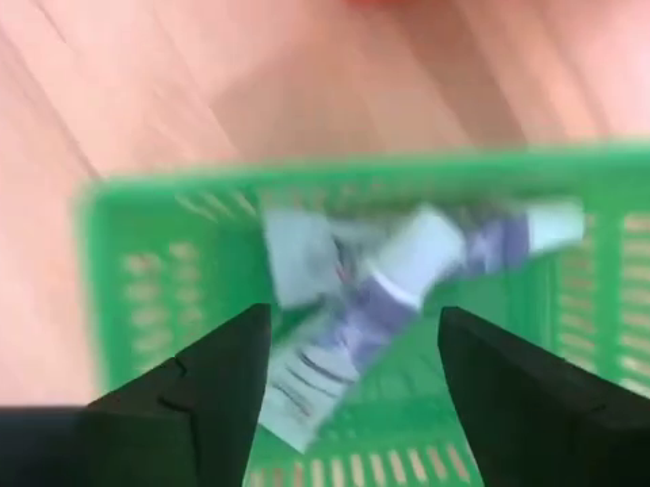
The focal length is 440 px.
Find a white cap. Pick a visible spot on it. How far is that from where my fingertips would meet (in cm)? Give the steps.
Where the fingertips would meet: pixel (365, 321), depth ≈ 10.9 cm
White cap: pixel (421, 254), depth ≈ 11.5 cm
Ahead = object depth − fingertip depth = 11.5 − 10.9 = 0.6 cm
Right of the fingertips ≈ 1.5 cm
Down from the fingertips ≈ -1.6 cm
Straight-line distance = √(ahead² + right² + down²) = √(0.6² + 1.5² + (-1.6)²) = 2.3 cm
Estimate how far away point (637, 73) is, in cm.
15.6
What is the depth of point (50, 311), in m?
0.15
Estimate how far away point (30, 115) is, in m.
0.15
